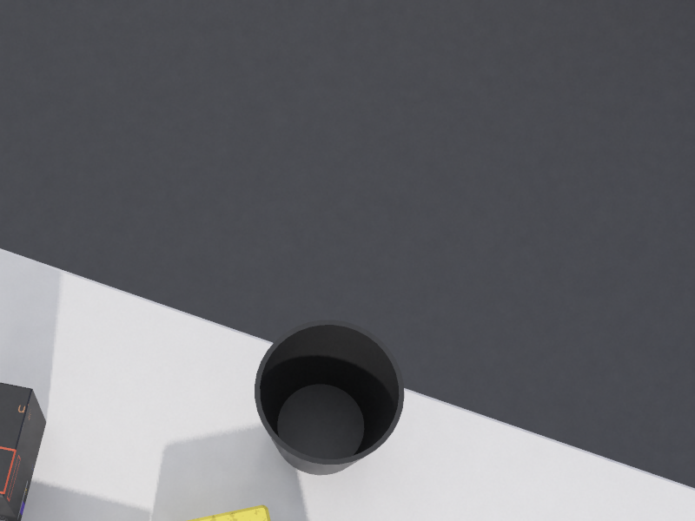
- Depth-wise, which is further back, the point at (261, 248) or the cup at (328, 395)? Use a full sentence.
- Comparing the cup at (328, 395) and the point at (261, 248), the more distant object is the point at (261, 248).
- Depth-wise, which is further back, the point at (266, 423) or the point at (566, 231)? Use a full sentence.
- Comparing the point at (566, 231) and the point at (266, 423), the more distant object is the point at (566, 231).
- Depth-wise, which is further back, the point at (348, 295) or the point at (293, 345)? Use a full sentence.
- Comparing the point at (293, 345) and the point at (348, 295), the more distant object is the point at (348, 295).
